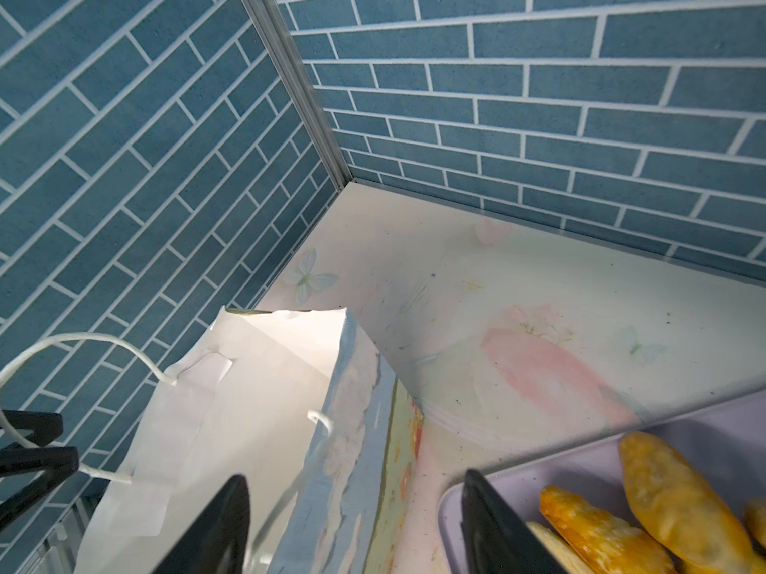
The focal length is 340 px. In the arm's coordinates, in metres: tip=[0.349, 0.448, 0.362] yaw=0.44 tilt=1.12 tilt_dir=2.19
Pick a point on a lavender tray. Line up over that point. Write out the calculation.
Lavender tray: pixel (750, 441)
Spot straight below the gripper: (463, 537)
Offset right in the picture ≈ 0.274 m
Offset up in the picture ≈ 0.063 m
Picture right, in the arm's axes = (cos(yaw), sin(yaw)) = (cos(0.44), sin(0.44)) = (0.905, 0.426)
Picture up, in the arm's axes = (-sin(yaw), cos(yaw)) = (-0.426, 0.905)
Move = offset right × picture right + offset up × picture up = 0.274 × (0.905, 0.426) + 0.063 × (-0.426, 0.905) = (0.221, 0.174) m
Goal = tip + move = (0.349, 0.448) + (0.221, 0.174) = (0.570, 0.622) m
Length of the move = √(0.221² + 0.174²) = 0.281 m
Lined up before moving (within 0.02 m)? 0.281 ≥ 0.02, so no
